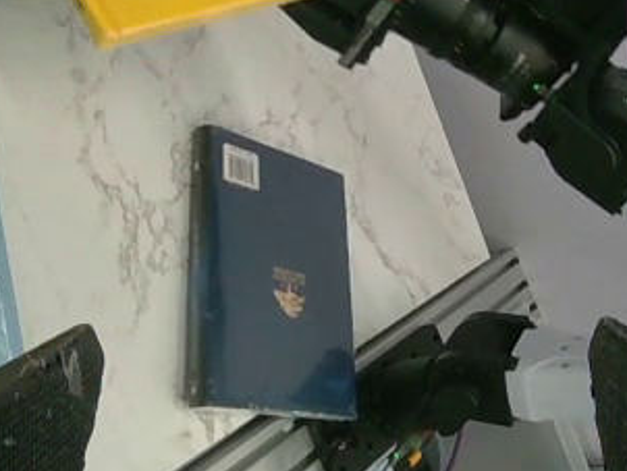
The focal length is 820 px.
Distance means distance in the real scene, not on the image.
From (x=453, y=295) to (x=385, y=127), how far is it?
189 millimetres

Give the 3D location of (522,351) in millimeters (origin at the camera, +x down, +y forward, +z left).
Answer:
(89, 614, -159)

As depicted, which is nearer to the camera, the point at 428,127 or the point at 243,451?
the point at 243,451

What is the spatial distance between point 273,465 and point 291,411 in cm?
4.9

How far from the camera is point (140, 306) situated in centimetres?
57.6

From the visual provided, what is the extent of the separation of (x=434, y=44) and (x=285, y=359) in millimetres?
269

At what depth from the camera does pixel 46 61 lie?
56.9cm

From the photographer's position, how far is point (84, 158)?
0.57 m

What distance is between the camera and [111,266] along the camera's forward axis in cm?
56.6

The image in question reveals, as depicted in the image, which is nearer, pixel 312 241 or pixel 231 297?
pixel 231 297

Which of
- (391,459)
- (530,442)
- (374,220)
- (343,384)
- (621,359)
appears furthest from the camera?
(530,442)

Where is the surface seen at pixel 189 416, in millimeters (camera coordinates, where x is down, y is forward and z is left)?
(129, 585, 87)

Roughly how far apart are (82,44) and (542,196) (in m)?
0.55

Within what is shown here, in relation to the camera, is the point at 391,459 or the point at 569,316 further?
the point at 569,316

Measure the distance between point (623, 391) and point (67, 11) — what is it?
54.8 cm

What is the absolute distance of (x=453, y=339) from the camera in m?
0.66

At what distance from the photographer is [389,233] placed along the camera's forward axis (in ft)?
2.61

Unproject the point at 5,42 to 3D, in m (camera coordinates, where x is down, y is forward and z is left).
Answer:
(-0.129, 0.549, 0.205)

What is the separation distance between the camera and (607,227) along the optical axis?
880mm

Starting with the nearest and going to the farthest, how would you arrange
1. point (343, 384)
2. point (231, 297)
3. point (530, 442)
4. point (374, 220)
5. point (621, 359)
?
point (621, 359) → point (231, 297) → point (343, 384) → point (374, 220) → point (530, 442)

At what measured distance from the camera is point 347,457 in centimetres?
65.9

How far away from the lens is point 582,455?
0.96 m

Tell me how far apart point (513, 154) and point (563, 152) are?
0.45 meters
